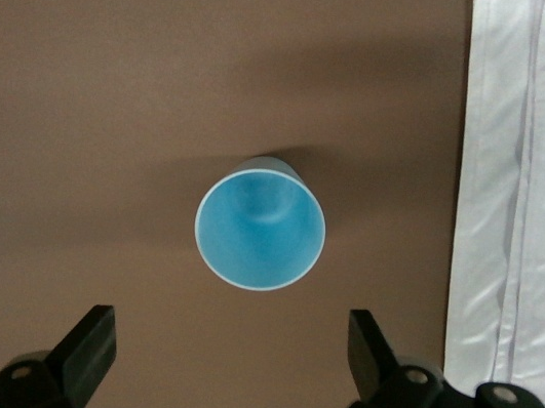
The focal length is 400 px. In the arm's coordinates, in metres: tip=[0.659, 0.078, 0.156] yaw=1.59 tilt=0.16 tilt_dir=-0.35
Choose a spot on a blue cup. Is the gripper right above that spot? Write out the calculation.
Blue cup: at (260, 221)
Going straight down, the gripper lands at: (255, 209)
Error right in the image ≈ 0.003 m
Error up in the image ≈ -0.011 m
Image right, in the arm's axes = (cos(yaw), sin(yaw)) = (cos(1.59), sin(1.59)) = (-0.019, 1.000)
Image up, in the arm's axes = (-sin(yaw), cos(yaw)) = (-1.000, -0.019)
Move = error right × image right + error up × image up = 0.003 × (-0.019, 1.000) + (-0.011) × (-1.000, -0.019) = (0.011, 0.003) m
Goal = tip + move = (0.659, 0.078) + (0.011, 0.003) = (0.670, 0.081) m
Length of the move = √(0.011² + 0.003²) = 0.011 m
Lined up (within 0.02 m)? 0.011 < 0.02, so yes
